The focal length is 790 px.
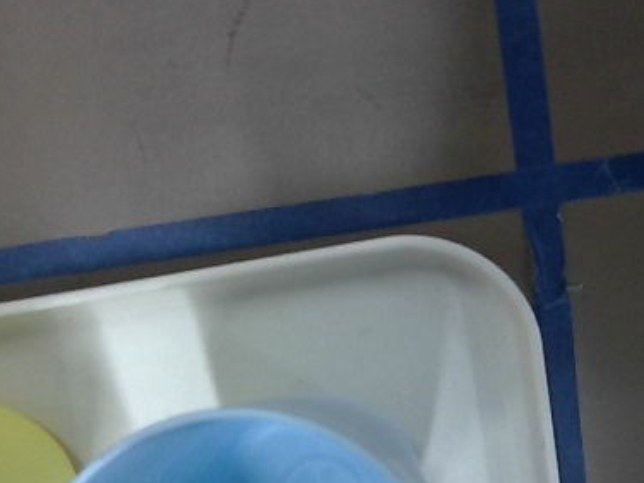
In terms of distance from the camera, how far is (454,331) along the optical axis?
21.2 cm

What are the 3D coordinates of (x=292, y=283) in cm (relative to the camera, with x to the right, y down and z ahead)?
(-0.8, 1.1, 21.3)

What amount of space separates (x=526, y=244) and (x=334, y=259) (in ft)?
0.167

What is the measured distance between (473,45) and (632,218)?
2.39 inches

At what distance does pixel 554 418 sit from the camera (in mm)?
218

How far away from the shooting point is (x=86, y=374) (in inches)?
8.91

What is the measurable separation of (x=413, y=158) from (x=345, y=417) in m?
0.068

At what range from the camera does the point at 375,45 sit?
20.0cm

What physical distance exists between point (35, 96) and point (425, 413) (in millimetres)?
133

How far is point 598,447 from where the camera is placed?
0.716 feet

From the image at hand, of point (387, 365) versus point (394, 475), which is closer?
point (394, 475)

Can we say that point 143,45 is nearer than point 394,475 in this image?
No

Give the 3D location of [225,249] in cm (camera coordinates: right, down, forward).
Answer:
(-2.6, 0.2, 21.6)

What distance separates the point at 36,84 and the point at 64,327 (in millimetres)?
65

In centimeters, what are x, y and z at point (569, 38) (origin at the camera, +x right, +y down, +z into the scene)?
(6.1, -5.0, 19.4)

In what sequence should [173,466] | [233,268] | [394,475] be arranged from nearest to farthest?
1. [394,475]
2. [173,466]
3. [233,268]

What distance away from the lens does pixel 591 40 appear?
19.4cm

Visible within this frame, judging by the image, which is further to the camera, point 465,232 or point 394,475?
point 465,232

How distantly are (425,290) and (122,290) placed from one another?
0.081 meters

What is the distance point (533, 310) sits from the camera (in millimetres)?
211

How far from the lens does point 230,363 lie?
0.726 feet

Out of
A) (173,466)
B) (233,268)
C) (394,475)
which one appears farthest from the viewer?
(233,268)

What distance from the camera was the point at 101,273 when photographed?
22.2cm
